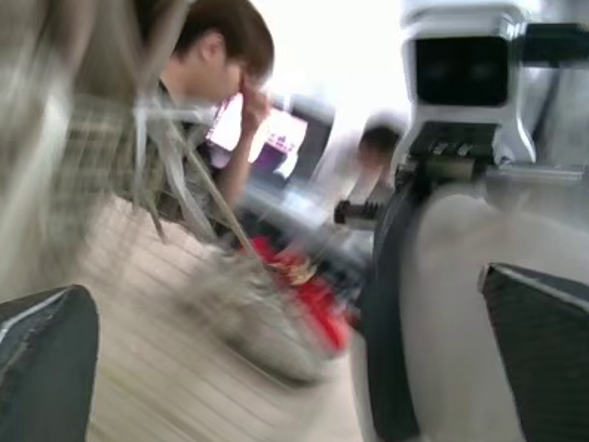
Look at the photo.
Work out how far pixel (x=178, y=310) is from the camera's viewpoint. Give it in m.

0.537 m

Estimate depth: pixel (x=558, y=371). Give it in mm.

82 mm

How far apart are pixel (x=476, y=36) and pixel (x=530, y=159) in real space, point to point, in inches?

2.4 in

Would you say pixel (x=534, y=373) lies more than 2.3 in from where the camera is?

yes

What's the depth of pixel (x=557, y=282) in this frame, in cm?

8.9 cm

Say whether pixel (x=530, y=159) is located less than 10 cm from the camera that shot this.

no

